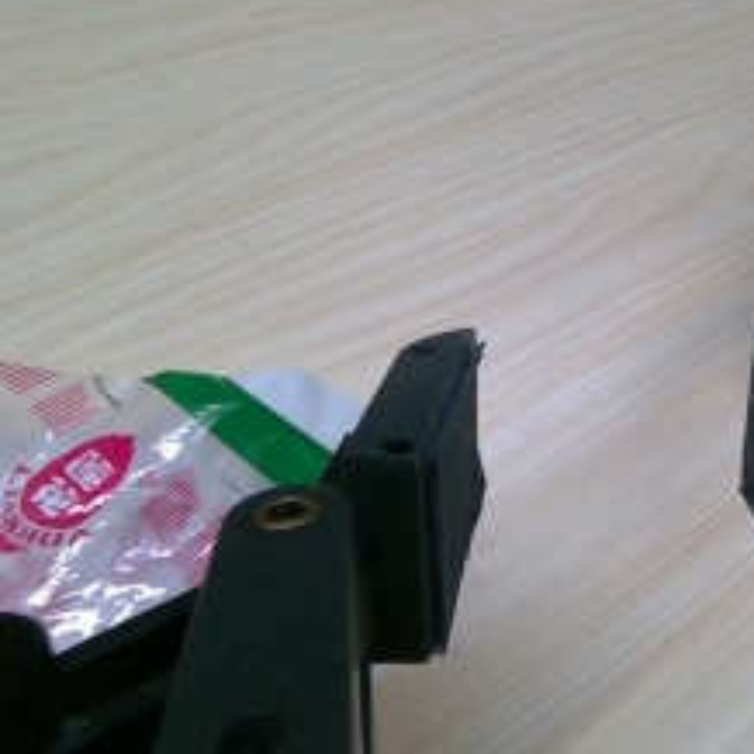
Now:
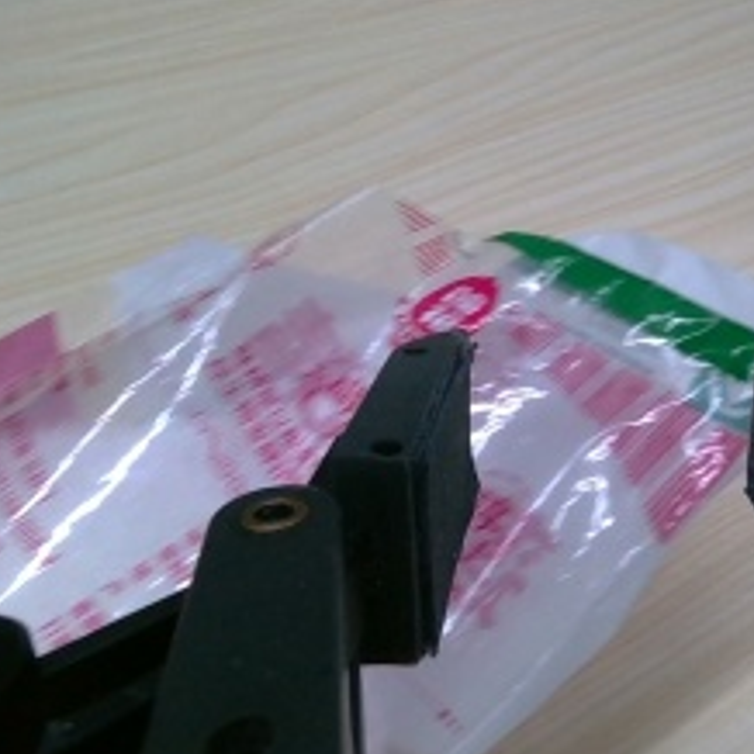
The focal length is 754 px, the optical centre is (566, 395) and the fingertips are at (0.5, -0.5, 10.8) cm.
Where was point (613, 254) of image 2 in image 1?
[278, 397]
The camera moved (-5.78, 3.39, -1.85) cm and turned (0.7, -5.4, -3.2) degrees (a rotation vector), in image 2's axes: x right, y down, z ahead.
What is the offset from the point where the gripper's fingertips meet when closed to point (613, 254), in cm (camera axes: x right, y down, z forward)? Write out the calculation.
Same point in image 1: (278, 397)
Lens distortion: small
Corrected for the turn = (278, 397) rotated by (-0.7, 5.4, 3.2) degrees = (357, 392)
Parallax in x = 357 − 613 = -256 px
Pixels from centre = 357 − 566 = -209 px
Depth = (focal length × move right − pixels from centre × move ahead) ÷ parallax = (754 × (-5.78) − (-209) × (-1.85)) ÷ (-256) = (-4358.12 − 386.65) ÷ (-256) = -4744.77 ÷ (-256) = 18.5 cm
Right of the camera = (x − centre x) × depth ÷ focal length = (613 − 566) × 18.5 ÷ 754 = 1.2 cm
Down from the camera = (y − centre y) × depth ÷ focal length = (254 − 395) × 18.5 ÷ 754 = -3.5 cm
Offset = (right, down, depth) − fingertips = (1.2, -3.5, 18.5) − (0.5, -0.5, 10.8) = (0.7, -3.0, 7.7) cm
Would the fingertips close on that exact spot? no
